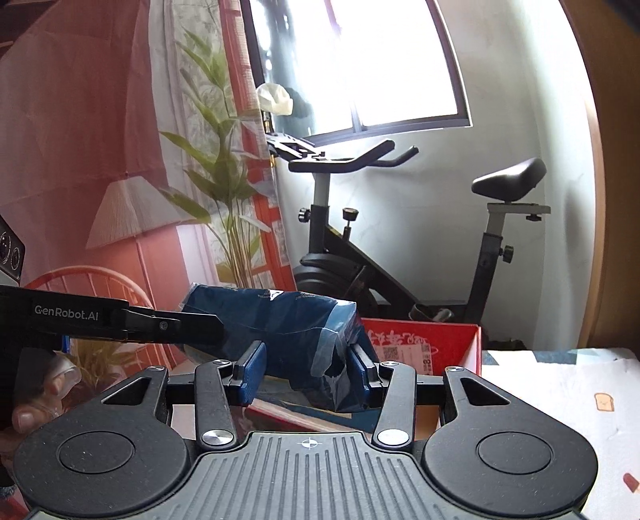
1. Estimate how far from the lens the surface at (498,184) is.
I'd estimate 0.653 m.
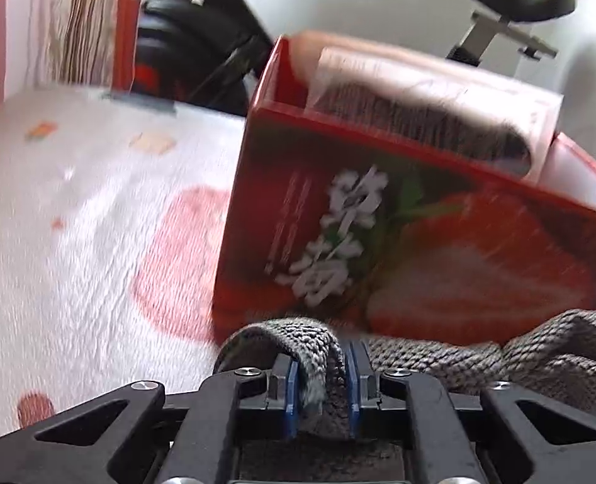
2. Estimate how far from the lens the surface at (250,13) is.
I'd estimate 0.849 m.
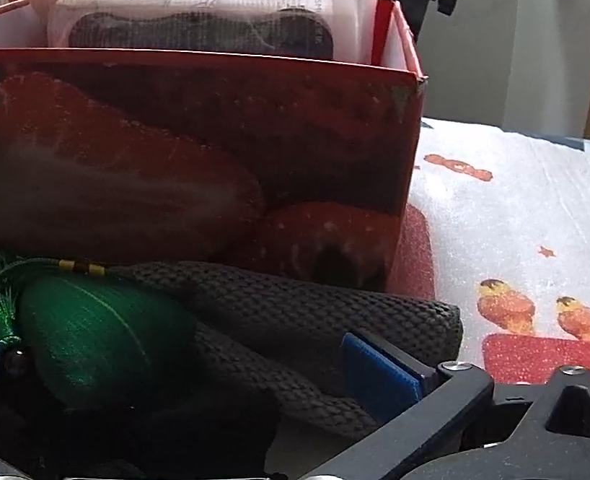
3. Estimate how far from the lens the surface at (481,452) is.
I'd estimate 0.073 m.
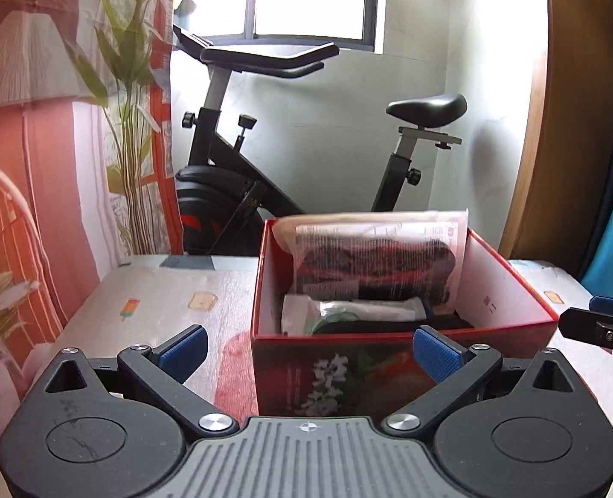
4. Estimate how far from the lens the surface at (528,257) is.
I'd estimate 0.679 m.
